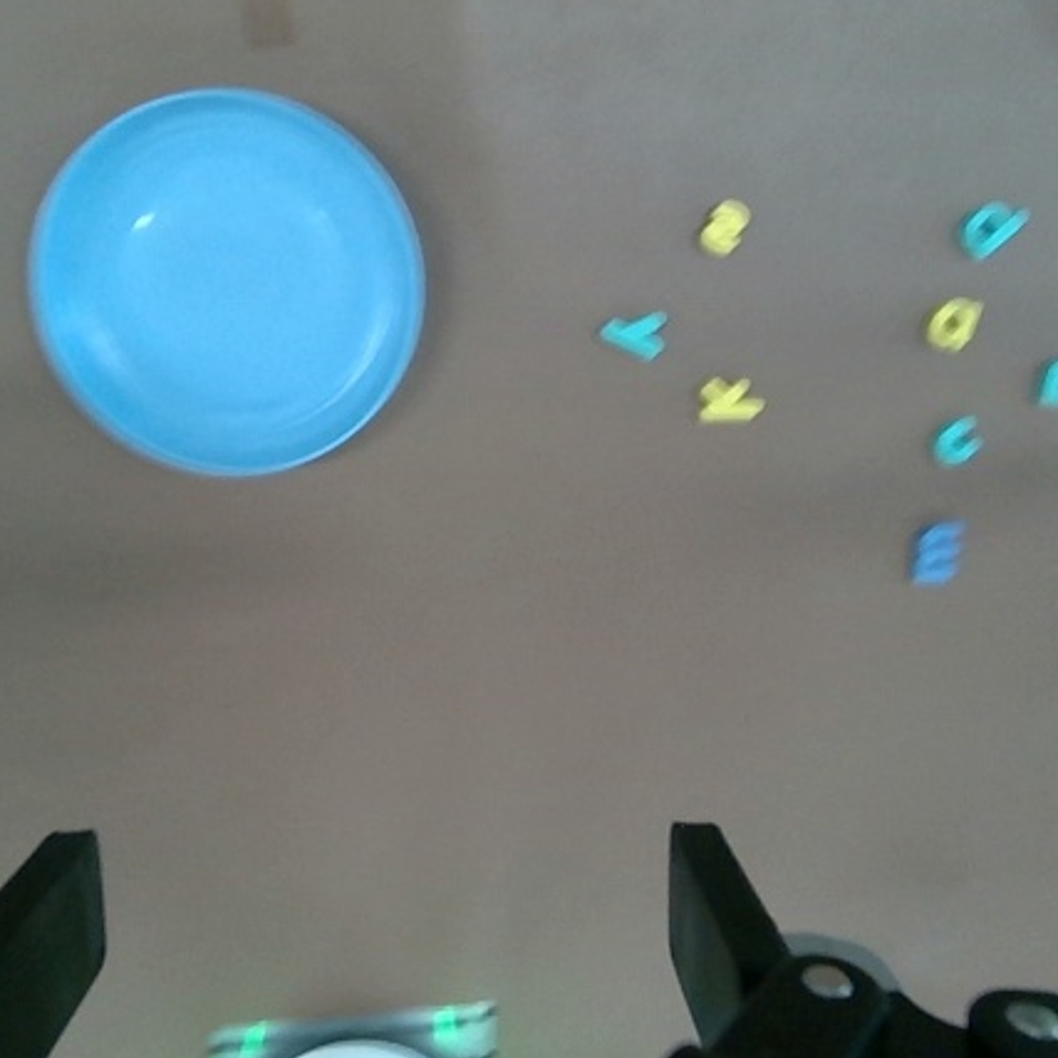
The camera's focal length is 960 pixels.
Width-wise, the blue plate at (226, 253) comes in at 20.0 centimeters.
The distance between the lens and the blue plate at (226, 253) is 51.0 centimeters.
